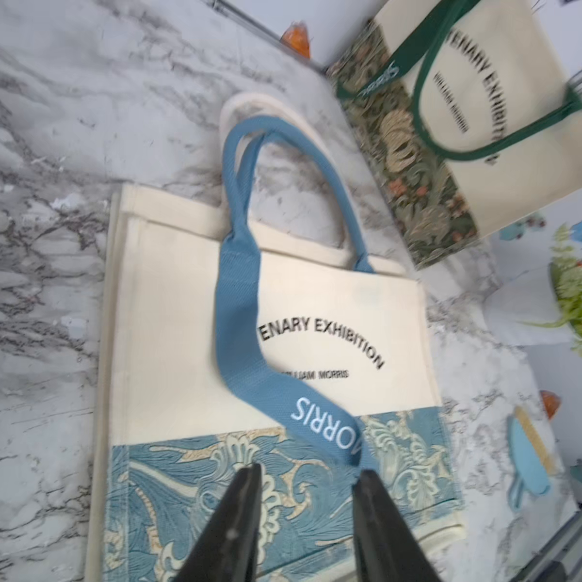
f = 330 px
- What depth does the camera see the bag @ (480, 142) at, in cm? Number only.
= 39.0
- Compute the depth of the long blue strap in camera coordinates. [cm] Number only.
= 28.4
- Distance and direction, both horizontal and vertical, from the gripper's aim to the bag @ (480, 142), in cm? Number only. Use signs: + is right and up.
= [+21.4, +6.6]
